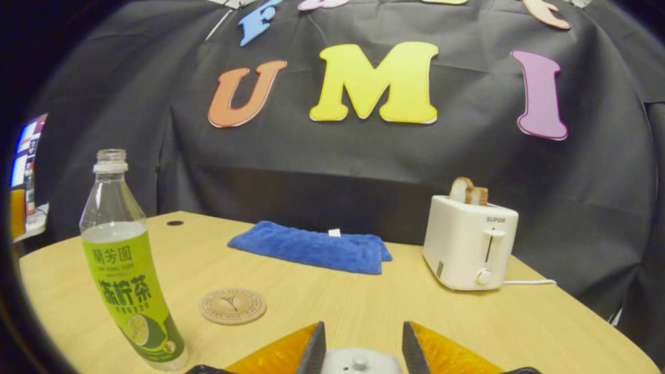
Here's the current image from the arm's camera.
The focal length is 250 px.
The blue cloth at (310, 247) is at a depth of 52.6 centimeters.
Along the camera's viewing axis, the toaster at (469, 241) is 35.3 centimeters out.
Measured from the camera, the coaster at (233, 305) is 27.1 centimeters away.
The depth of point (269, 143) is 79.1 centimeters.
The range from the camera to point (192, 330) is 20.4 centimeters.
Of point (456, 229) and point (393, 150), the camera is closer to point (456, 229).
